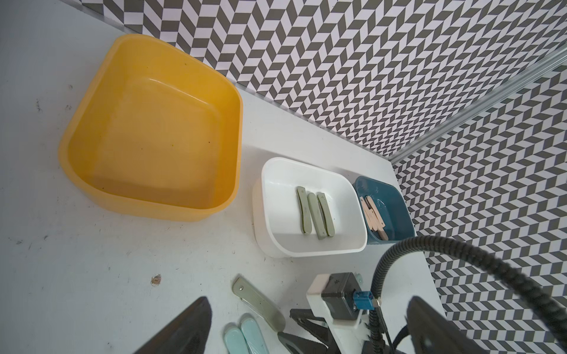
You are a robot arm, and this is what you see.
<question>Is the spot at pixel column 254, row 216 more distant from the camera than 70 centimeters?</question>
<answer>No</answer>
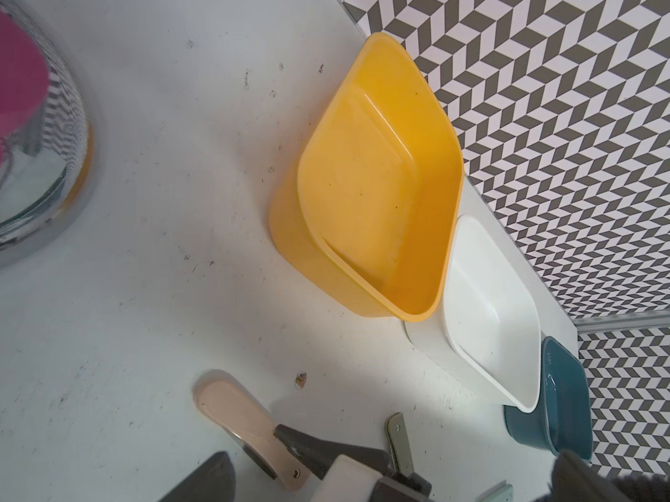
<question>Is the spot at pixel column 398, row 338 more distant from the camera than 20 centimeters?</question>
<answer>Yes</answer>
